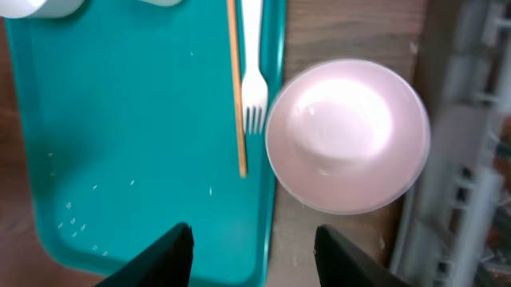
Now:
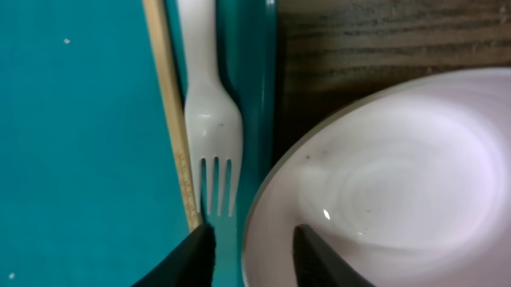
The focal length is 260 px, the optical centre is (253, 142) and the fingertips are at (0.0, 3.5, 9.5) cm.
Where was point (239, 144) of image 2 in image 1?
[265, 100]
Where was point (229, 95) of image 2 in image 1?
[262, 77]
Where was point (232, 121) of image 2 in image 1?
[263, 89]
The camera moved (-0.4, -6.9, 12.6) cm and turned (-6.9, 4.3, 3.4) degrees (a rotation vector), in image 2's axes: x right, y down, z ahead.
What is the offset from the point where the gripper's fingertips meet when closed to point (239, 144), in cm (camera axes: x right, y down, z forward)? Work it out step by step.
Match in image 1: (265, 100)
Lens distortion: small
Without the rotation = (265, 100) rotated by (6.9, -4.3, -3.4) degrees = (242, 67)
Parallax in y = 67 - 144 = -77 px
Pixels from centre = 67 - 142 = -75 px
Depth = (focal length × move down - pixels from centre × move ahead) / parallax = (260 × (-6.9) - (-75) × 12.6) / (-77) = (-1794 - (-945)) / (-77) = -849 / (-77) = 11.0 cm
Right of the camera = (x - centre x) × depth / focal length = (239 - 253) × 11.0 / 260 = -0.6 cm
Down from the camera = (y - centre y) × depth / focal length = (144 - 142) × 11.0 / 260 = 0.1 cm
From the fingertips = (right, down, depth) - fingertips = (-0.6, 0.1, 11.0) - (0.0, 3.5, 9.5) = (-0.6, -3.4, 1.5) cm
Would the fingertips close on that exact spot? no
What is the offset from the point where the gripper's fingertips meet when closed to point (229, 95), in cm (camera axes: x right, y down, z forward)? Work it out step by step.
Match in image 1: (262, 77)
Lens distortion: small
Without the rotation = (262, 77) rotated by (6.9, -4.3, -3.4) degrees = (237, 43)
Parallax in y = 43 - 95 = -52 px
Pixels from centre = 43 - 142 = -99 px
Depth = (focal length × move down - pixels from centre × move ahead) / parallax = (260 × (-6.9) - (-99) × 12.6) / (-52) = (-1794 - (-1247.4)) / (-52) = -546.6 / (-52) = 10.5 cm
Right of the camera = (x - centre x) × depth / focal length = (229 - 253) × 10.5 / 260 = -1.0 cm
Down from the camera = (y - centre y) × depth / focal length = (95 - 142) × 10.5 / 260 = -1.9 cm
From the fingertips = (right, down, depth) - fingertips = (-1.0, -1.9, 10.5) - (0.0, 3.5, 9.5) = (-1.0, -5.4, 1.0) cm
Would the fingertips close on that exact spot? no
